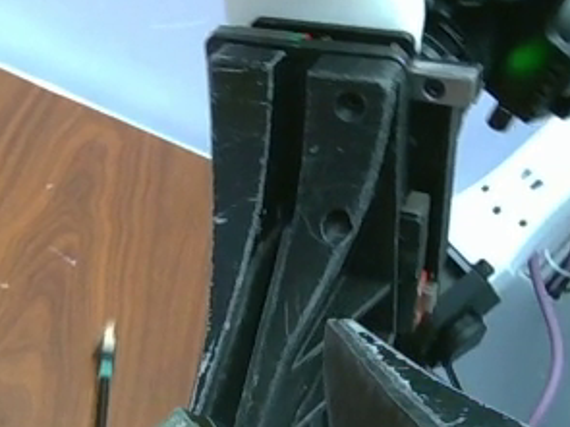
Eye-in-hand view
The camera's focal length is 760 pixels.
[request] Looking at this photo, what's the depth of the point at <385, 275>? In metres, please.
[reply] I'd say 0.239m.
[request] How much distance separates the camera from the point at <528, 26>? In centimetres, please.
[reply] 30.4cm or so.
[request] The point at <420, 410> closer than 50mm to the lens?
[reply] No
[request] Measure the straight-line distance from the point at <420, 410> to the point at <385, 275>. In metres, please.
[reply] I get 0.140m.
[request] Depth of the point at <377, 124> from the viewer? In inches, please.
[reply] It's 7.8in away.
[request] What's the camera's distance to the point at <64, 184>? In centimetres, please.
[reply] Approximately 63.4cm.
